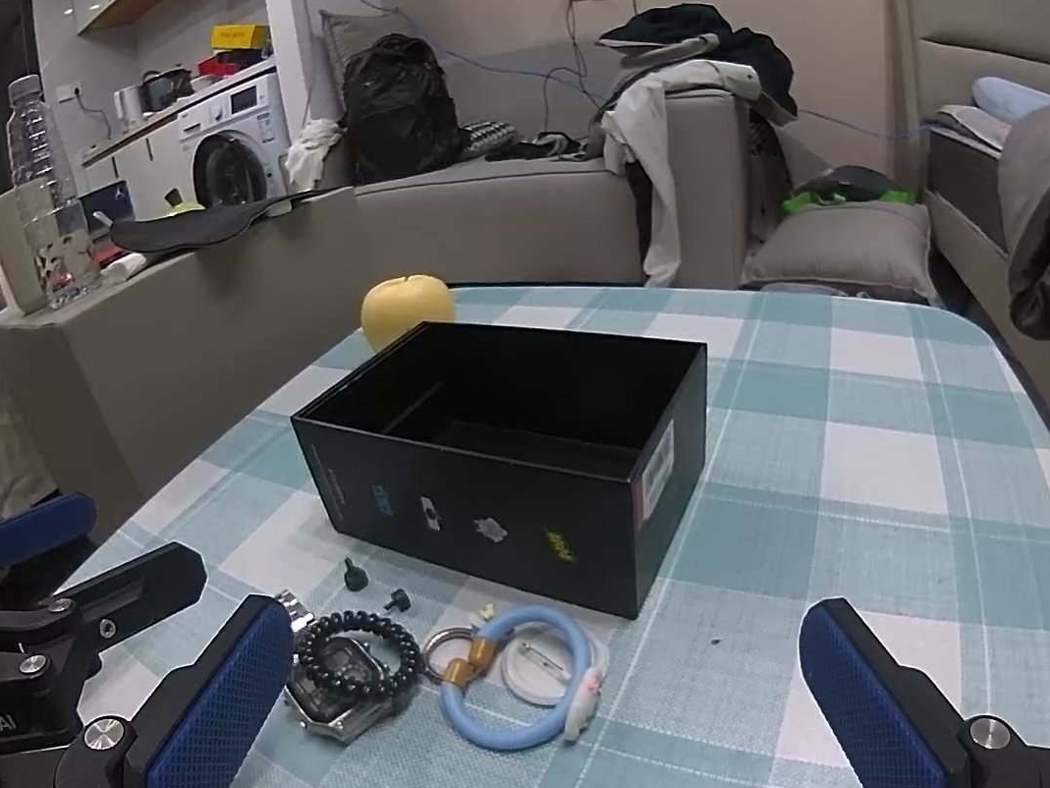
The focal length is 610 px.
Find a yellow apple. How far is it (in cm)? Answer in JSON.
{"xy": [398, 306], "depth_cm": 43.9}
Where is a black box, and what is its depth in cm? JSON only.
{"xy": [568, 491], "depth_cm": 21.9}
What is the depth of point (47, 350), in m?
0.38
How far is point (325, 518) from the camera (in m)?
0.32
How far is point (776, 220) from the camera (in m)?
1.59
